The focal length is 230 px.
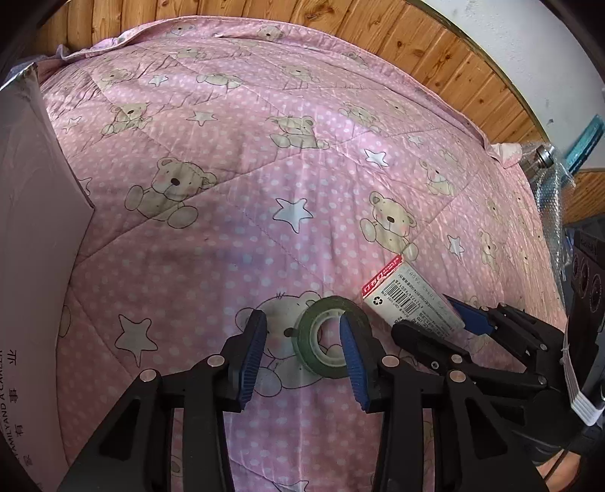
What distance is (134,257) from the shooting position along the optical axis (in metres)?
0.115

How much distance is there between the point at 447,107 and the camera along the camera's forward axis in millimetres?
397

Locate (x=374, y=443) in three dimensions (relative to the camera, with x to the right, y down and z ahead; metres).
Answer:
(0.047, 0.123, 0.110)

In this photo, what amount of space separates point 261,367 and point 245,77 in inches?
12.35

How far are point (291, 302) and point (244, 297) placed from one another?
0.028 meters

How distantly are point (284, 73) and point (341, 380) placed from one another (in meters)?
0.366

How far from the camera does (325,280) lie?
0.485ft

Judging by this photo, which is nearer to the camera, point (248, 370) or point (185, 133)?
point (248, 370)

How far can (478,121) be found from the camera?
42.1 centimetres

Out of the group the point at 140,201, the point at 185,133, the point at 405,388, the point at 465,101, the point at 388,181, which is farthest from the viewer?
the point at 465,101

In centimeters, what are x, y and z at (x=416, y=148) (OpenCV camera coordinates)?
(15.9, -14.9, 27.0)

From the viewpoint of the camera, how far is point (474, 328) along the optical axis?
0.440 feet

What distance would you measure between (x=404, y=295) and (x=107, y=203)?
21.2 centimetres

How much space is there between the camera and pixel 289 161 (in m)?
0.181

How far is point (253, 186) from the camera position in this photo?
6.32 inches

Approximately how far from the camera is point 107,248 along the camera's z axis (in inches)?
4.34

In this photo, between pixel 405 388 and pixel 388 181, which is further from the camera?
pixel 388 181
